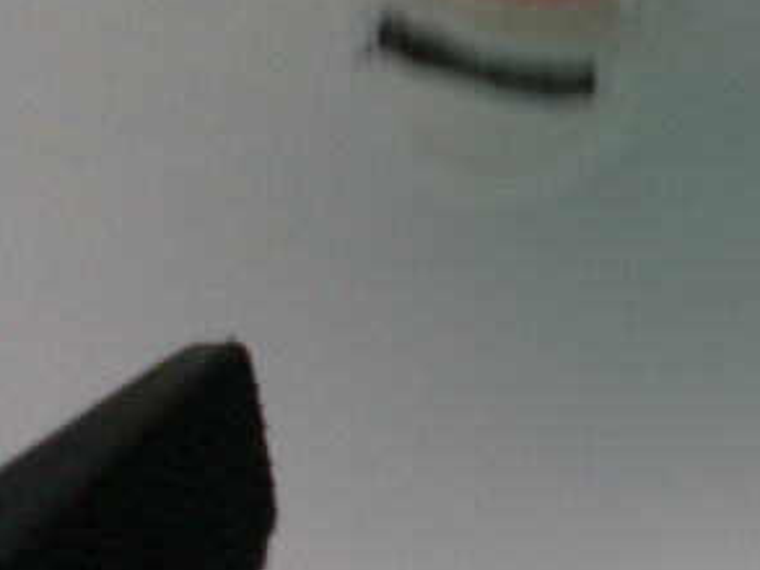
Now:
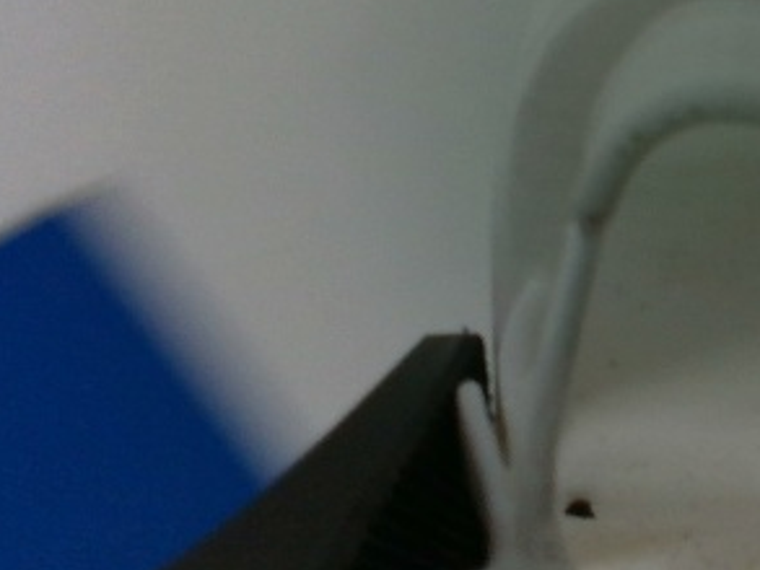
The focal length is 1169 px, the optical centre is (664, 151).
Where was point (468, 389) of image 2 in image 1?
on the gripper
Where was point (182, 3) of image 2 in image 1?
out of view
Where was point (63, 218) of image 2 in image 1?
out of view
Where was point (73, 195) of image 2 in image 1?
out of view
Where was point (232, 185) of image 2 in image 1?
out of view
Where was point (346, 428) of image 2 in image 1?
on the gripper
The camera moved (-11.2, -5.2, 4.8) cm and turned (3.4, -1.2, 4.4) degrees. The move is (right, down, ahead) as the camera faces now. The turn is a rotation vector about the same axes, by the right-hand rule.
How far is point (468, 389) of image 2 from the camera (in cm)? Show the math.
Same point in image 1: it moves with the camera, so can't triangulate
Depth by eye ≈ 10.8 cm
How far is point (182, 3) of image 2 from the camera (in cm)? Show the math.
Same point in image 1: out of view, so can't triangulate
Depth by eye ≈ 19.2 cm
